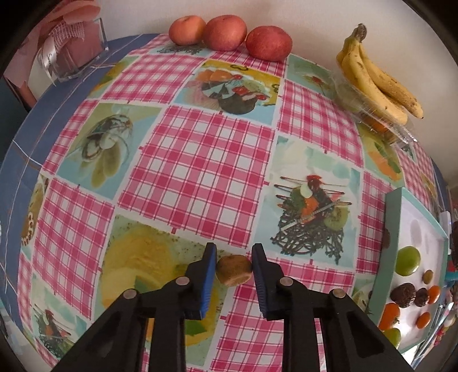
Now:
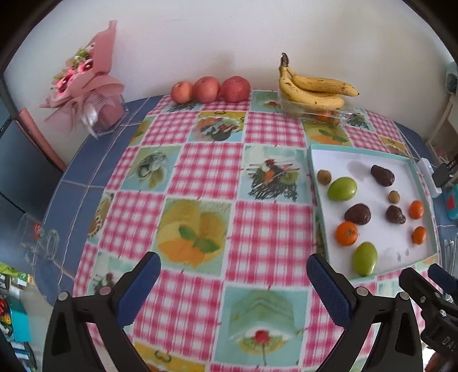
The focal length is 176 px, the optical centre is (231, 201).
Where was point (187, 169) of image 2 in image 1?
[160, 159]
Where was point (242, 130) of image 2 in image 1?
[274, 106]
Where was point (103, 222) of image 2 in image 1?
[34, 227]
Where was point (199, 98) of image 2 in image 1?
[211, 42]
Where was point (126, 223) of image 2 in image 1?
[59, 243]
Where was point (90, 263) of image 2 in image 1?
[27, 284]
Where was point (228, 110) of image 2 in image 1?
[253, 68]
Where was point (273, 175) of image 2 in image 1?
[315, 208]
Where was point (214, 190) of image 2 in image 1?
[206, 219]
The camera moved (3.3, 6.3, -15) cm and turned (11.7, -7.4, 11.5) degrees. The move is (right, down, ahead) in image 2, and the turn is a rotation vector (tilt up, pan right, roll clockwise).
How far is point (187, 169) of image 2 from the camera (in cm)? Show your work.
In image 1: (160, 159)
Lens distortion: too large to triangulate
Depth ≈ 31.3 cm
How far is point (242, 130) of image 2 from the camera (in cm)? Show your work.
In image 1: (274, 106)
Lens distortion: too large to triangulate
Depth ≈ 34.4 cm
